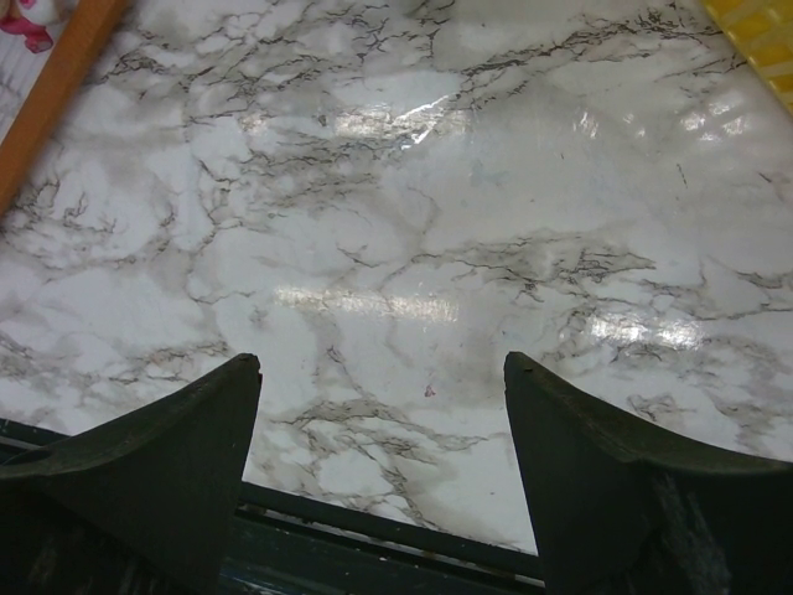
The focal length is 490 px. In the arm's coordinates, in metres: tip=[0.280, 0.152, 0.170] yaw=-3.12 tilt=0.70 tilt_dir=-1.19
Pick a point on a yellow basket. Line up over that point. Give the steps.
Yellow basket: pixel (758, 25)
Spot straight below the gripper: (463, 277)
Offset right in the picture ≈ 0.121 m
Offset up in the picture ≈ 0.112 m
Picture right, in the arm's axes = (cos(yaw), sin(yaw)) = (cos(-3.12), sin(-3.12)) = (-1.000, -0.022)
Picture up, in the arm's axes = (-sin(yaw), cos(yaw)) = (0.022, -1.000)
Move = offset right × picture right + offset up × picture up = 0.121 × (-1.000, -0.022) + 0.112 × (0.022, -1.000) = (-0.119, -0.115) m
New position = tip + move = (0.280, 0.152) + (-0.119, -0.115) = (0.161, 0.037) m
Distance to move = √((-0.119)² + (-0.115)²) = 0.165 m
Lined up before moving (within 0.02 m)? 0.165 ≥ 0.02, so no
